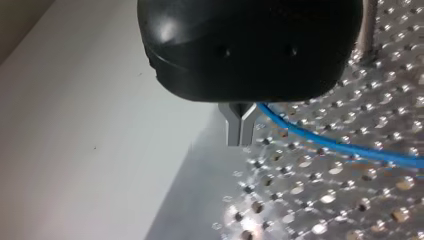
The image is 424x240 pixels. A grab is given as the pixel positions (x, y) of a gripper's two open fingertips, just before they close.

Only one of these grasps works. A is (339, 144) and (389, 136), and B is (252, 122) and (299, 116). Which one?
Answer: B

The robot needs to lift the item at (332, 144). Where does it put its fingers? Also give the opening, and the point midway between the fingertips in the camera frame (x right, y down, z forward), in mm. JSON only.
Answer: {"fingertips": [[278, 91], [290, 166]], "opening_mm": 58, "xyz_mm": [44, -2, 194]}

